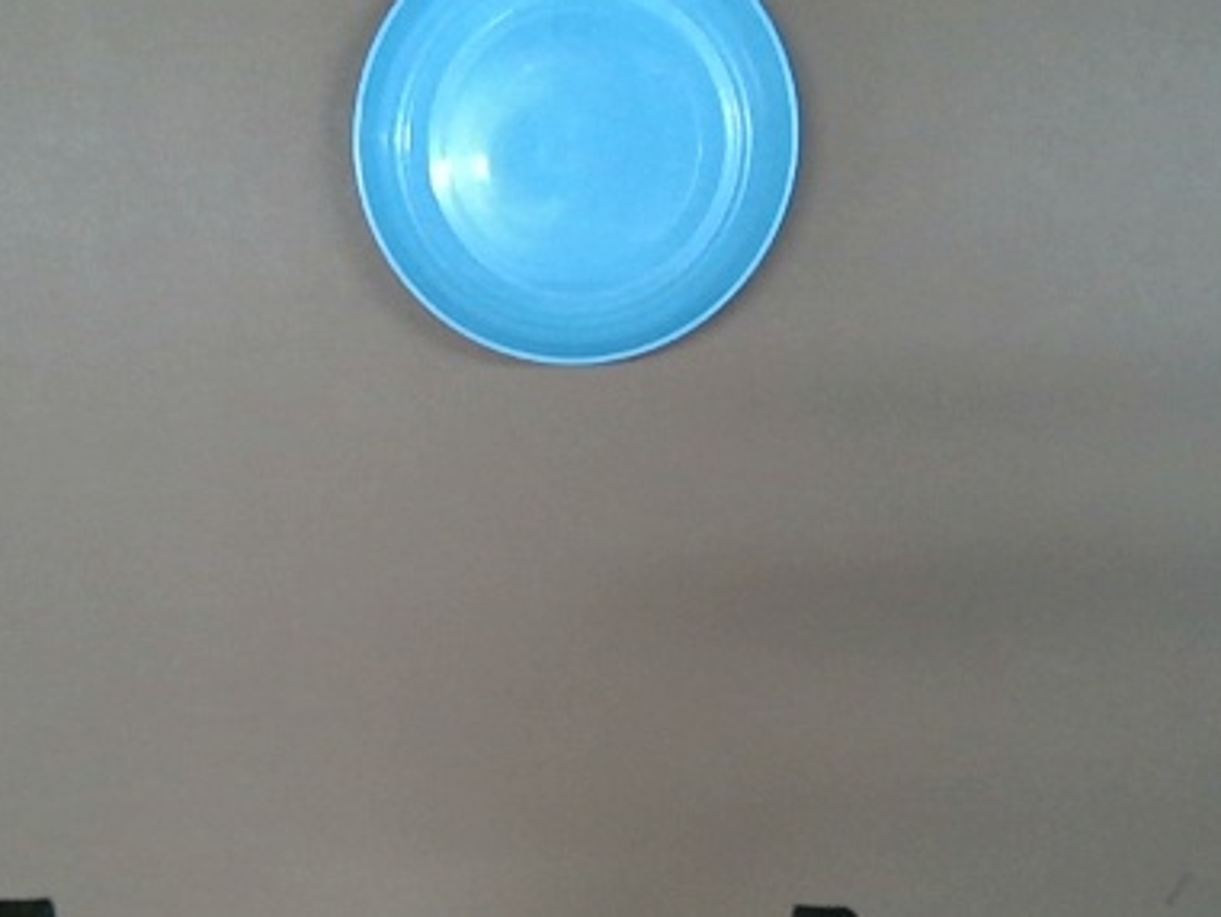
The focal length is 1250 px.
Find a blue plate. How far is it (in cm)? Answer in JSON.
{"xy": [575, 129], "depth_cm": 57.6}
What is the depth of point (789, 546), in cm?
61.5
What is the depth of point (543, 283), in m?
0.587
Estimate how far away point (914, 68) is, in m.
0.572
